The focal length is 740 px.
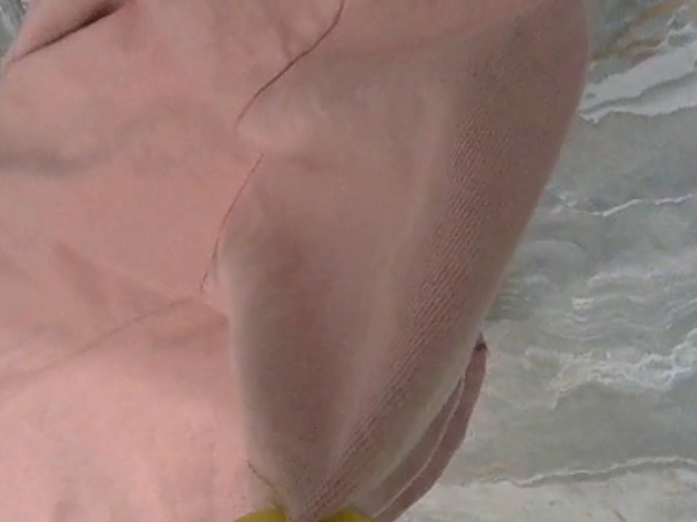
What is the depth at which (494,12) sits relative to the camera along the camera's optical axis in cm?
19.4

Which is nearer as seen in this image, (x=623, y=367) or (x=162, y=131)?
(x=623, y=367)

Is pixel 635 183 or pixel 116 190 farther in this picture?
pixel 116 190

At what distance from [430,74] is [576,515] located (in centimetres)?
16.2

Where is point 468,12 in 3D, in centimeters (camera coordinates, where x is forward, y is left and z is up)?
(19.7, -3.1, 6.5)

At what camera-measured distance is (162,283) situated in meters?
0.301

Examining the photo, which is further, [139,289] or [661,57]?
[139,289]

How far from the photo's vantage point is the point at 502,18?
191 millimetres

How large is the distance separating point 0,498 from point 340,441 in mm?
365

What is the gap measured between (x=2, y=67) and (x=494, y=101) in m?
0.238

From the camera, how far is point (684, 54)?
0.209 m

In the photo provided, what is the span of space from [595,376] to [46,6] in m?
0.244

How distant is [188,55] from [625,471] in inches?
7.89

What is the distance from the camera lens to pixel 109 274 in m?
0.311

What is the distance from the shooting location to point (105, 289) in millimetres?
315

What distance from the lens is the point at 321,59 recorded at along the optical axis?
0.224 metres

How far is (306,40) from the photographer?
23.1 cm

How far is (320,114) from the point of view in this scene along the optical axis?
21.3cm

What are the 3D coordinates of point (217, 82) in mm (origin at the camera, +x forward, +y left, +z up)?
(251, 45, 61)

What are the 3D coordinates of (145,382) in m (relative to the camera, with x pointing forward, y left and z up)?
(0.324, 0.091, -0.054)

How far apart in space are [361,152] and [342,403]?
0.323 ft

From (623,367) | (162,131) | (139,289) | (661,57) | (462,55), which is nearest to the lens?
(462,55)

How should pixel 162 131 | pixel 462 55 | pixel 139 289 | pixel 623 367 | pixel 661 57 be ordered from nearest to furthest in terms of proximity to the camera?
pixel 462 55 → pixel 661 57 → pixel 623 367 → pixel 162 131 → pixel 139 289
